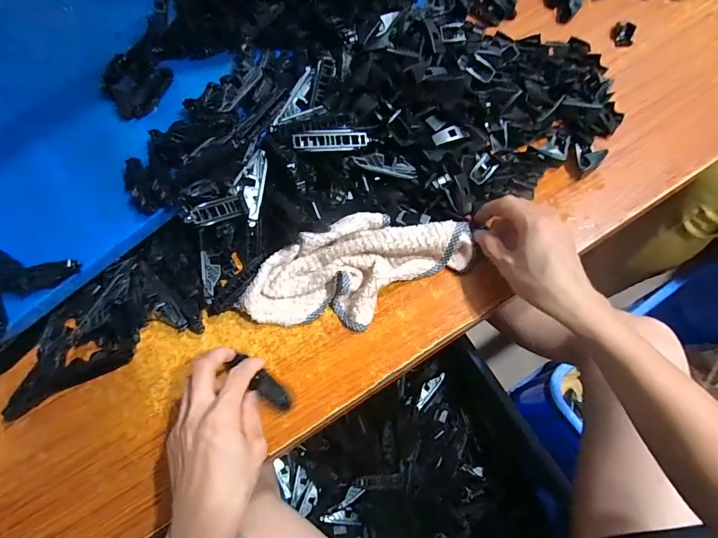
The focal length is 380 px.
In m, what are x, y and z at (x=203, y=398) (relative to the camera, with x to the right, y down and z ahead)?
(-0.121, 0.101, 0.295)

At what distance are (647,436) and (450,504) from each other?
35.4 cm

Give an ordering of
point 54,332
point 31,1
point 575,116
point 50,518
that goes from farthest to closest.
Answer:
1. point 31,1
2. point 575,116
3. point 54,332
4. point 50,518

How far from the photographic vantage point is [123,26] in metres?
0.514

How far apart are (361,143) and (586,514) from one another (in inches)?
17.95

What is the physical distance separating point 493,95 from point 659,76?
8.66 inches

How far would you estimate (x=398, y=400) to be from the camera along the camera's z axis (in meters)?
0.653

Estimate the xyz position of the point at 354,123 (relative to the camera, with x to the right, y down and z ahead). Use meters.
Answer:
(-0.005, -0.146, 0.383)

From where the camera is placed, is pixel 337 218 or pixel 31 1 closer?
pixel 337 218

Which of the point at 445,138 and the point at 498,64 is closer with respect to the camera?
the point at 445,138

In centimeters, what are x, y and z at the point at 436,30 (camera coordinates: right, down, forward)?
(8.6, -26.7, 42.7)

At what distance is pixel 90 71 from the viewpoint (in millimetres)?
525

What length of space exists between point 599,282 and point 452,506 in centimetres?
45.0

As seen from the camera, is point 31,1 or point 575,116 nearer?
point 575,116

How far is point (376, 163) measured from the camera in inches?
15.08

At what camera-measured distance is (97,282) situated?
0.369 meters

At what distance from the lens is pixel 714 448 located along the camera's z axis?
10.35 inches

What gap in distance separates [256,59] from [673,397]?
50.7 cm

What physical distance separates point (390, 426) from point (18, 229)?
0.562 meters

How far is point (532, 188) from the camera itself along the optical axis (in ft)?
1.332

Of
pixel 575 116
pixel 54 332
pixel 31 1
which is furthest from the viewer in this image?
pixel 31 1

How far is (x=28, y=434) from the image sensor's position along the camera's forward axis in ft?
1.143

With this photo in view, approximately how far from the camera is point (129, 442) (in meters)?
0.341
